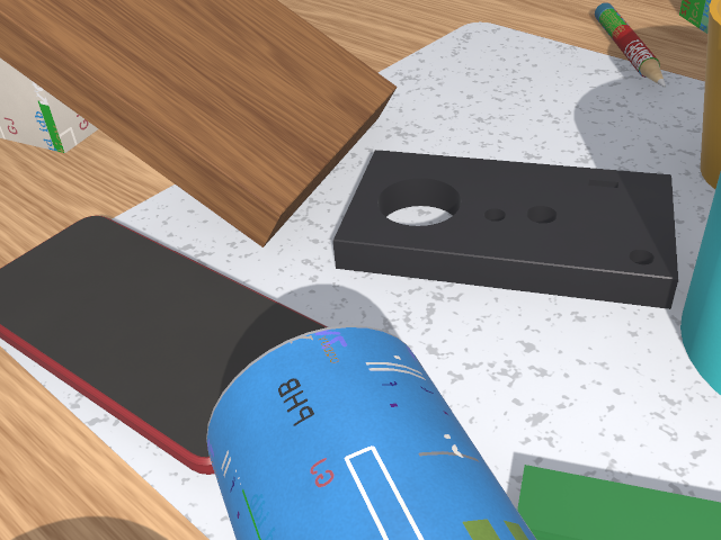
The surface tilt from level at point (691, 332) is 90 deg.
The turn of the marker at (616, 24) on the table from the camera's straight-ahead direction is 1 deg.
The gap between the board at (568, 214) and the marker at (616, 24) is 0.103 m.
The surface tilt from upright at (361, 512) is 75 deg.
